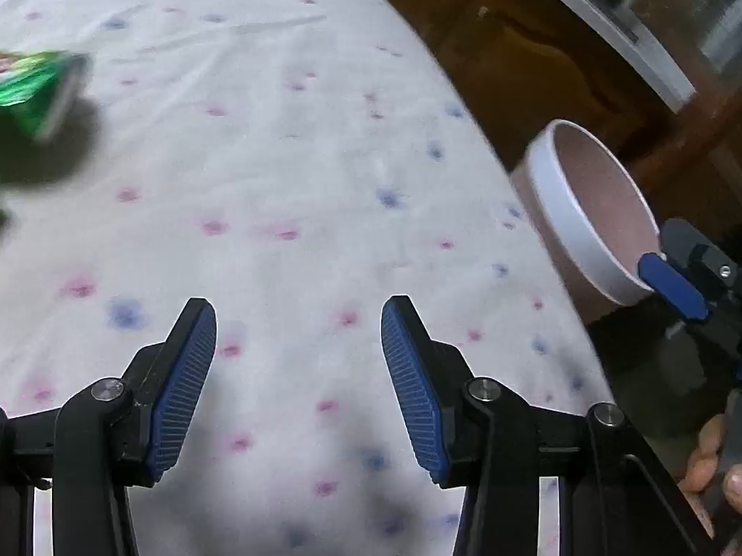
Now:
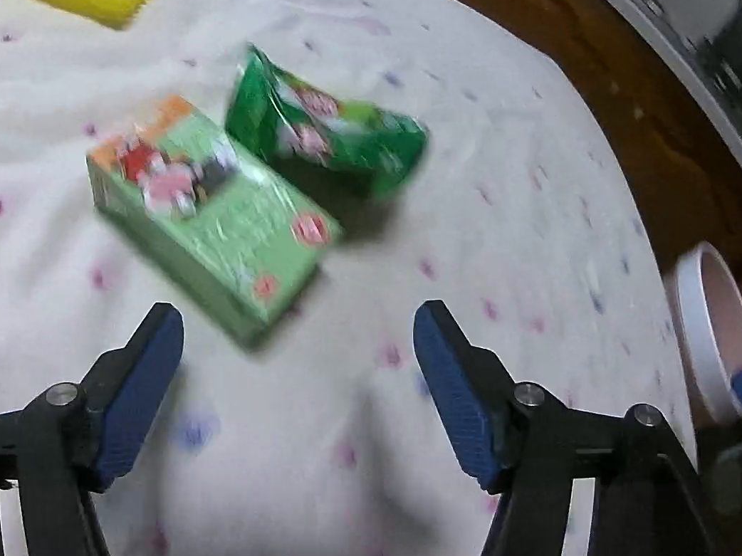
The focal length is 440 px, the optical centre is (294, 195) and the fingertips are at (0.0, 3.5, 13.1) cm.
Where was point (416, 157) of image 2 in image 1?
[56, 85]
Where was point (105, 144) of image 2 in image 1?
out of view
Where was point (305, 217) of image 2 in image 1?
out of view
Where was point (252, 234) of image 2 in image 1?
out of view
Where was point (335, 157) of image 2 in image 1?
out of view
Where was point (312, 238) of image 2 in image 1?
out of view
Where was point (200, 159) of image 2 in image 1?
out of view
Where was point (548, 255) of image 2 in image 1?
[309, 158]
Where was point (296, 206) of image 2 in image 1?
out of view
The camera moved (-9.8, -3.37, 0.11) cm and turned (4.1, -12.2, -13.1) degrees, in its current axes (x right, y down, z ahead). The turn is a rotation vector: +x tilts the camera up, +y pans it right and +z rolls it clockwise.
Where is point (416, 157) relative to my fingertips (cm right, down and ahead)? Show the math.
Same point in image 1: (56, 85)
Lens distortion: too large to triangulate
Depth ≈ 16.7 cm
Right of the camera ≈ 4.8 cm
Down from the camera ≈ -1.5 cm
Offset = (right, down, depth) - fingertips = (4.8, -1.5, 16.7) - (0.0, 3.5, 13.1) = (4.8, -5.0, 3.6) cm
Between the fingers? no
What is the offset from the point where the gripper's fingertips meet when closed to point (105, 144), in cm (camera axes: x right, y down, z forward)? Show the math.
Same point in image 1: out of view, so can't triangulate
Depth ≈ 14.4 cm
Right of the camera ≈ -6.6 cm
Down from the camera ≈ -1.8 cm
Offset = (right, down, depth) - fingertips = (-6.6, -1.8, 14.4) - (0.0, 3.5, 13.1) = (-6.6, -5.3, 1.3) cm
Between the fingers? no
